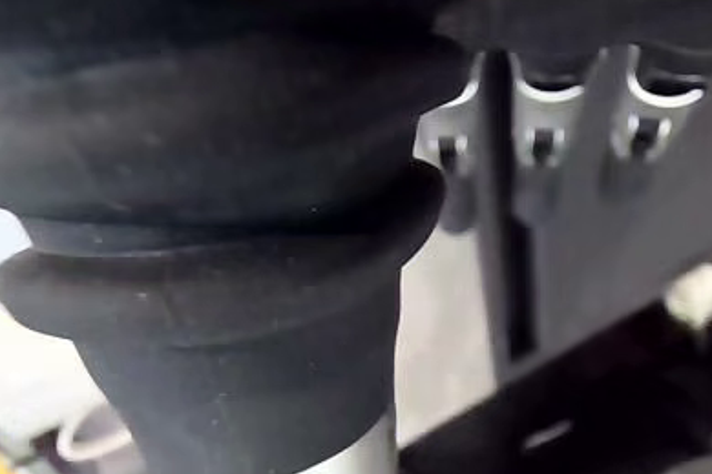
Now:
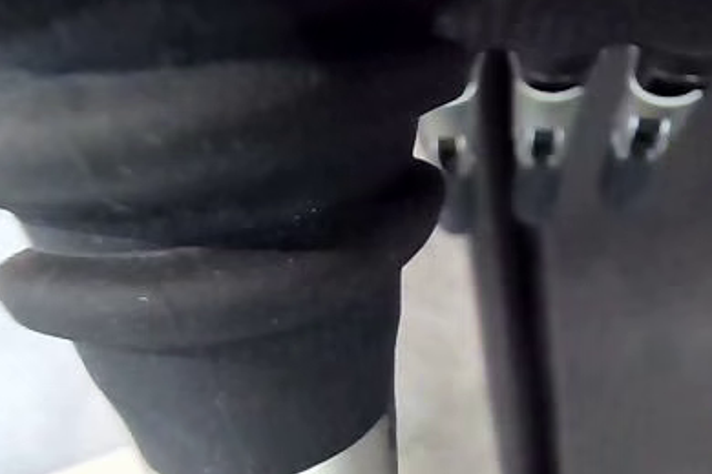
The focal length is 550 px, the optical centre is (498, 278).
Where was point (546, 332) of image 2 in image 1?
hidden
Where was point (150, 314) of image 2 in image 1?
on the gripper
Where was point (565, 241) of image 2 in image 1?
out of view
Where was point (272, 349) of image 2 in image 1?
on the gripper
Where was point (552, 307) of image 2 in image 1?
hidden
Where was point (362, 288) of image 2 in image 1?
on the gripper
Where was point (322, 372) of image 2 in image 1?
on the gripper
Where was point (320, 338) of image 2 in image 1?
on the gripper
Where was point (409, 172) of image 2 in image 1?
on the gripper
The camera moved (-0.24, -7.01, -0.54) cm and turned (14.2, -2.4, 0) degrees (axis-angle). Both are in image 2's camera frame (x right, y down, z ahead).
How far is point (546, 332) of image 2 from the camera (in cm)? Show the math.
In image 1: hidden, so can't triangulate
Depth ≈ 30.2 cm
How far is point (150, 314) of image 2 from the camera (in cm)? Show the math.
In image 1: it moves with the camera, so can't triangulate
Depth ≈ 5.2 cm
